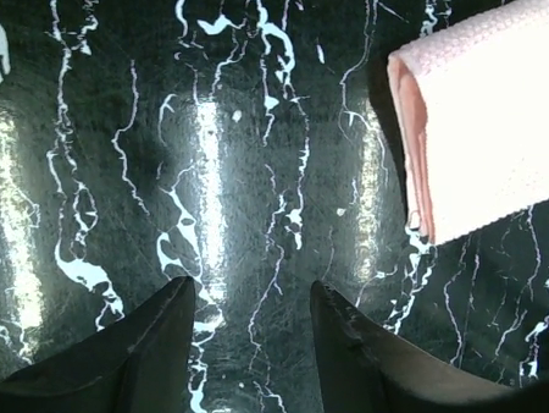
| the spot at pixel 282,131 camera depth (centimeters) | 27.8 |
| the spot at pixel 203,182 to the spot at pixel 15,175 straight line (centimeters) | 9.7 |
| spatial distance the spot at pixel 330,94 to the spot at pixel 282,131 (centimeters) | 3.5 |
| depth reading for the spot at pixel 203,182 (centimeters) | 27.0 |
| nearer to lens (the spot at pixel 15,175 / the spot at pixel 441,363) | spot at pixel 441,363 |
| lens-to-spot at pixel 427,160 distance (centimeters) | 28.5 |
| distance the spot at pixel 427,160 to the spot at pixel 255,230 (centimeters) | 11.0 |
